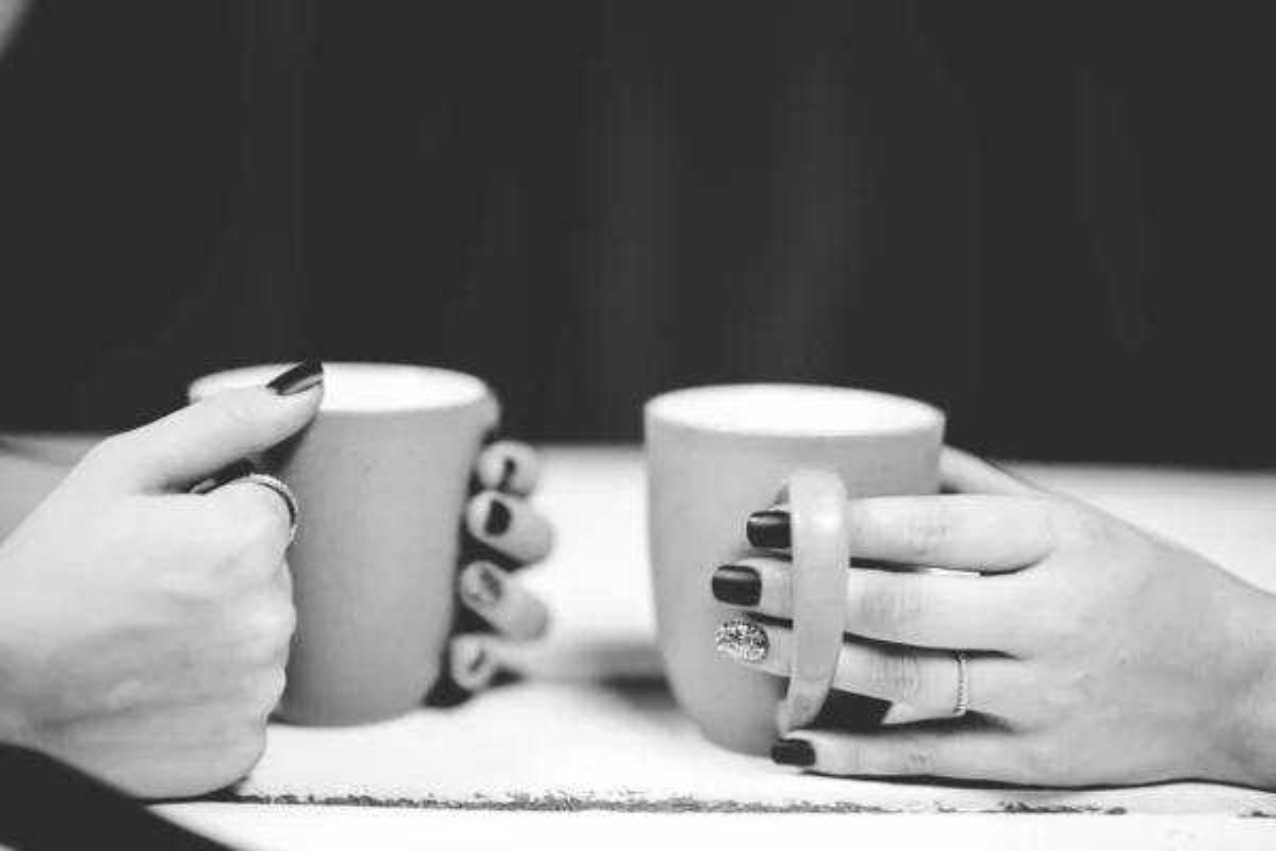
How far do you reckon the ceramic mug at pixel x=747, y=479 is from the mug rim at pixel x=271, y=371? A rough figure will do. approximately 15 cm
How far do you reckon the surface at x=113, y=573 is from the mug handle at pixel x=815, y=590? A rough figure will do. approximately 18 cm
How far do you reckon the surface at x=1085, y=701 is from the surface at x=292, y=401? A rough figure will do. approximately 23 cm
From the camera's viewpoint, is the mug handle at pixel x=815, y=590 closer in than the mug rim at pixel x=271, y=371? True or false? true
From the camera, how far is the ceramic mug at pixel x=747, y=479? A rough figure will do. approximately 47 cm
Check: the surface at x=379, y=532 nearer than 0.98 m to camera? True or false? true
